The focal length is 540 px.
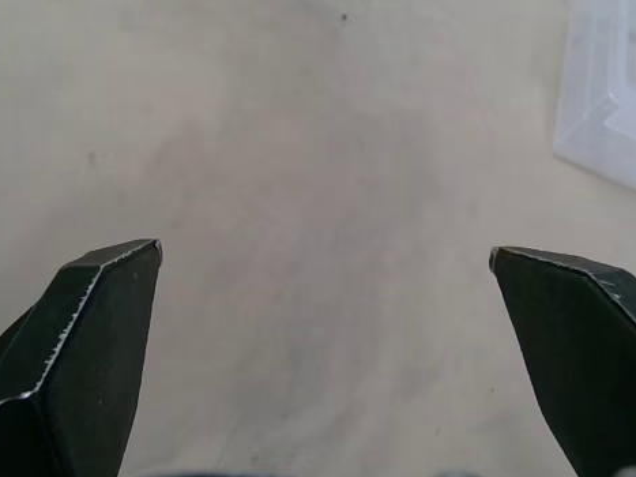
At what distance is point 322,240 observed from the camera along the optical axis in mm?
186

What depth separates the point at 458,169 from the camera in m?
0.217

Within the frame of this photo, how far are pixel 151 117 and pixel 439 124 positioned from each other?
116 millimetres

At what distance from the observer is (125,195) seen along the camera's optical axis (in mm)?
171

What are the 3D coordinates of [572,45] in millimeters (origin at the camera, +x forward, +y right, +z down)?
(257, 121, -92)

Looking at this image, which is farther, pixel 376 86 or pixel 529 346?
pixel 376 86

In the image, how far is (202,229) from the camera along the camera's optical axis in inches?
6.87

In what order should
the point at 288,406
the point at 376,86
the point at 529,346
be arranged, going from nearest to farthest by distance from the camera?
the point at 529,346
the point at 288,406
the point at 376,86

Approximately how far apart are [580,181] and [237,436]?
0.174 metres

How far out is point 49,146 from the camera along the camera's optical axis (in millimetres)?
169

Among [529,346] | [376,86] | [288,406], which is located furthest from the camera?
[376,86]

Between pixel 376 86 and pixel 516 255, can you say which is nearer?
pixel 516 255

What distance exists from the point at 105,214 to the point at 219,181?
39 millimetres

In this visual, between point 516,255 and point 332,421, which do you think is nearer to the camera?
point 516,255

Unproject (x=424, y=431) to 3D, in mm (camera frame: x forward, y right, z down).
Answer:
(168, 32, 58)

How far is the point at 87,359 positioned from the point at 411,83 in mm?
194

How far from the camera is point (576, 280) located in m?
0.080

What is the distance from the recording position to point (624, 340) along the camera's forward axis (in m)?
0.072

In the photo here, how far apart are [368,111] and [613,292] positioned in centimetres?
15.4

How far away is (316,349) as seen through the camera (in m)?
0.171

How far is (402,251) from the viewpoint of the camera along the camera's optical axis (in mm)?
193

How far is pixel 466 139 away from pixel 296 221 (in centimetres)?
8.6

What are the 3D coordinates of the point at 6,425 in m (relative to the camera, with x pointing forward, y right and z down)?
(0.056, -0.033, 0.020)
